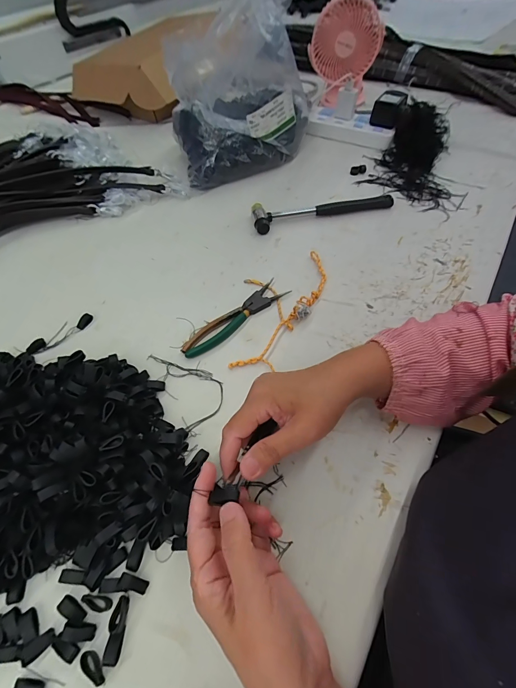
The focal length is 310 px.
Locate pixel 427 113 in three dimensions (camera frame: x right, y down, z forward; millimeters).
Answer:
(345, -468, 635)

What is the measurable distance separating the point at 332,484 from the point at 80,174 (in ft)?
2.16

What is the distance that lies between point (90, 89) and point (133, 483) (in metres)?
0.98

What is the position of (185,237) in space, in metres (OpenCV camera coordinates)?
(-0.118, -0.172, 0.505)

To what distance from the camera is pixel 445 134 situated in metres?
0.62

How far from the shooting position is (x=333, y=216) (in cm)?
53.7

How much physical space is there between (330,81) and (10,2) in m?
0.94

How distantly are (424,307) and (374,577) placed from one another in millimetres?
312

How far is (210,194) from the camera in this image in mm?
585

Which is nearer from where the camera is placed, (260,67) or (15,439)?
(15,439)

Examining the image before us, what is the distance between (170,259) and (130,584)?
1.332ft

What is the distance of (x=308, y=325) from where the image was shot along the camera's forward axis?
40.1cm

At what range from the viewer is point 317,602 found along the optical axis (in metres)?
0.25

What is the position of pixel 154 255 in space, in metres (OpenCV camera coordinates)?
(-0.165, -0.142, 0.499)

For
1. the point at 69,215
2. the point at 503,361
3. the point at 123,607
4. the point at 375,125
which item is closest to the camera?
the point at 123,607

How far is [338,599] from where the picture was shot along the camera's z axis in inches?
9.71

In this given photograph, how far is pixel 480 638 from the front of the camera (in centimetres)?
16.6

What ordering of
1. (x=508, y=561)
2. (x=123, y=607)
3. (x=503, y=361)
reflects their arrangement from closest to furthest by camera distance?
(x=508, y=561), (x=123, y=607), (x=503, y=361)

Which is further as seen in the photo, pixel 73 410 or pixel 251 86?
pixel 251 86

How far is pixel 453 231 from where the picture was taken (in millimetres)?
496

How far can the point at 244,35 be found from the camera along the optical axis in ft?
1.69

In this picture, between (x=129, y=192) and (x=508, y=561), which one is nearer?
(x=508, y=561)

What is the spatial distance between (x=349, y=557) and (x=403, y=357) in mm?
176
